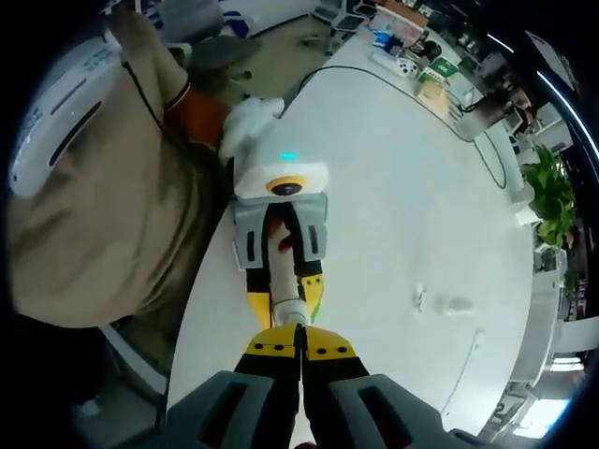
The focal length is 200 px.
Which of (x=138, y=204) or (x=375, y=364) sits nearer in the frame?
(x=138, y=204)

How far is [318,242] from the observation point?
187 mm

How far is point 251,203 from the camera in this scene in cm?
17.3

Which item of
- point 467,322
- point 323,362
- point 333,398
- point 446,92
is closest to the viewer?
point 333,398

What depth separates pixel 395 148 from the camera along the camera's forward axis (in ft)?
1.06

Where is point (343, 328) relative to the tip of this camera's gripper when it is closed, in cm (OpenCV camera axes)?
(3.6, 7.0, 10.4)

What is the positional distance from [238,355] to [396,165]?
1.237 ft

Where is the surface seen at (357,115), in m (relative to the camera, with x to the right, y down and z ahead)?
(0.093, -0.216, 0.321)

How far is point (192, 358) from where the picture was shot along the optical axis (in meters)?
0.18

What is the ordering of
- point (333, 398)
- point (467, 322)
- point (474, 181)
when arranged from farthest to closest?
point (474, 181) → point (467, 322) → point (333, 398)

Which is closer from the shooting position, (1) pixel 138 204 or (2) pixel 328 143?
(1) pixel 138 204

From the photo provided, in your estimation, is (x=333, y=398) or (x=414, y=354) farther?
(x=414, y=354)

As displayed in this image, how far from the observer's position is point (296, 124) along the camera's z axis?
284 millimetres

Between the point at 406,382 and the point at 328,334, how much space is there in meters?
0.30

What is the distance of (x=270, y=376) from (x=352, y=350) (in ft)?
0.12

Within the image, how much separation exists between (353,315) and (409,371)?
0.17 metres

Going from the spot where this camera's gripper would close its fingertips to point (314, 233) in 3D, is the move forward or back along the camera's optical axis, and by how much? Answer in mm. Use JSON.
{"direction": "forward", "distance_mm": 60}

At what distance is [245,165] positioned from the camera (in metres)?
0.12

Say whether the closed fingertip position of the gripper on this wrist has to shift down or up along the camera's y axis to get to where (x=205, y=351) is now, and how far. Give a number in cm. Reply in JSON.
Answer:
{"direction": "down", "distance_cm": 9.2}

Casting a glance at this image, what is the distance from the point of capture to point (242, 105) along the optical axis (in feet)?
0.39

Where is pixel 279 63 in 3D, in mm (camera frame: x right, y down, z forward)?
(-237, -1423, 1234)

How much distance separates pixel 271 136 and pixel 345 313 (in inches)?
8.57

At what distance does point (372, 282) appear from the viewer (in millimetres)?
254

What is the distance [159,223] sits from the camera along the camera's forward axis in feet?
0.68

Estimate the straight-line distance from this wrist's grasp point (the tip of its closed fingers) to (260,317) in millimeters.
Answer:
71

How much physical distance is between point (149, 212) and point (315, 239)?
208 millimetres

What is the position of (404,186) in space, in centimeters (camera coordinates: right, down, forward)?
(16.6, -7.5, 30.6)
